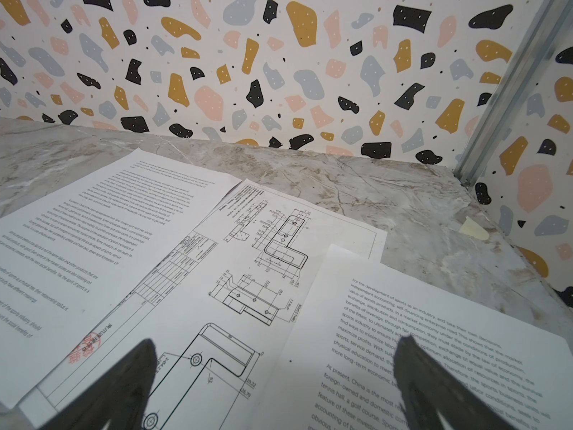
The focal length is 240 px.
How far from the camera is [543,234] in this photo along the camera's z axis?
0.33 m

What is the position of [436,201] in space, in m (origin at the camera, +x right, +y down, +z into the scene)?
(0.219, -0.018, 0.363)

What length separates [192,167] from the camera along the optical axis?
38.2 centimetres

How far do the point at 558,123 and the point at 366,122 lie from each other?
24.7cm

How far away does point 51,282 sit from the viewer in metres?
0.21

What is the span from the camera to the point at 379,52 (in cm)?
39.0

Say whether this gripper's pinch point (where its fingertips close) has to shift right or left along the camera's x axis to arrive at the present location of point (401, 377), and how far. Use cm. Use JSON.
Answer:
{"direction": "right", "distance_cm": 4.8}

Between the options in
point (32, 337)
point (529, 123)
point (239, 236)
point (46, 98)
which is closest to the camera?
point (32, 337)

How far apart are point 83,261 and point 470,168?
0.59 metres

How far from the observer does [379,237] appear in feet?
0.97

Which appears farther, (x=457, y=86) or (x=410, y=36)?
(x=457, y=86)

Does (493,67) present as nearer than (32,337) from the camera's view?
No

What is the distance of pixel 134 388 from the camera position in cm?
7.8

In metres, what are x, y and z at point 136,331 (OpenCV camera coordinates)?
(-0.121, 0.088, 0.189)

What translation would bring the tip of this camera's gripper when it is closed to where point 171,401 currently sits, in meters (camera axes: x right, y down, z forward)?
(-0.072, 0.067, 0.064)

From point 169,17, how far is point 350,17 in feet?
0.96

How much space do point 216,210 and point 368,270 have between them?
0.635 feet

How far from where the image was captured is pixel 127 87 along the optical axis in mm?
455

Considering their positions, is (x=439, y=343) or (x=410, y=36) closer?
(x=439, y=343)

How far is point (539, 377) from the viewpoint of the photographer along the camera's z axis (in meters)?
0.19

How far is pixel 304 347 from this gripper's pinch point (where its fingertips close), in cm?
11.1

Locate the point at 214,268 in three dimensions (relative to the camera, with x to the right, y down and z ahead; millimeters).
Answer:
(-74, 51, 241)

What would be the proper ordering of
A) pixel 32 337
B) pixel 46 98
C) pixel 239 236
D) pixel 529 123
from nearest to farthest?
pixel 32 337 → pixel 239 236 → pixel 529 123 → pixel 46 98

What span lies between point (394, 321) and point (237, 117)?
415 millimetres

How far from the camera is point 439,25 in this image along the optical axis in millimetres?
365

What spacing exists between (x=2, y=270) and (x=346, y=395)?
0.32m

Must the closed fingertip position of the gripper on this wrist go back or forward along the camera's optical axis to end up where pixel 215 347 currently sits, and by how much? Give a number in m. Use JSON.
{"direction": "forward", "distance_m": 0.092}
